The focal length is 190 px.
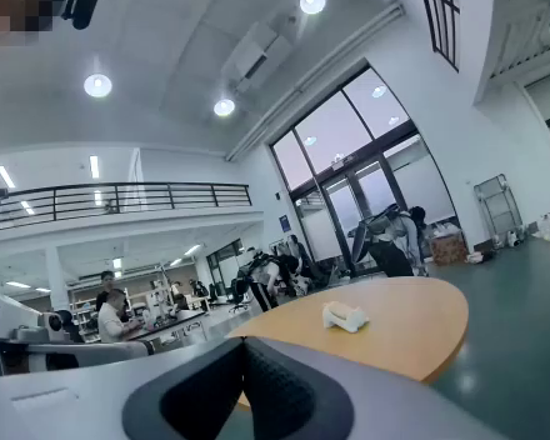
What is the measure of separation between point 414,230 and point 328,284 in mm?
2742

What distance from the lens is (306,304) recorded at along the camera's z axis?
108.1 centimetres

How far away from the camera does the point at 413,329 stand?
16.04 inches

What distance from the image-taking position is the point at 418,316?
18.06 inches

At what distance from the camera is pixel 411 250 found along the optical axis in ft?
7.130

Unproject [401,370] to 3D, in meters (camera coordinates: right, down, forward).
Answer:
(0.269, 0.287, 0.276)

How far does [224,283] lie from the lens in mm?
6538

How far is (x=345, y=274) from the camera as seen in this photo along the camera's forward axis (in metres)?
4.606

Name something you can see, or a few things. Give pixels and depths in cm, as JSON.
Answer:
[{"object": "wooden table", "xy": [413, 319], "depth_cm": 45.8}]

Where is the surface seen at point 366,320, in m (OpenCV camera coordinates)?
(0.330, 0.338, 0.576)

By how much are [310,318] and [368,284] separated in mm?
489

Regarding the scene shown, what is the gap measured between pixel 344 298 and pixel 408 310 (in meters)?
0.464

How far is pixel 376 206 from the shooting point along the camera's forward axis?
415.7cm

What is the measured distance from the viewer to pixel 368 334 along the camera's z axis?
0.486 m
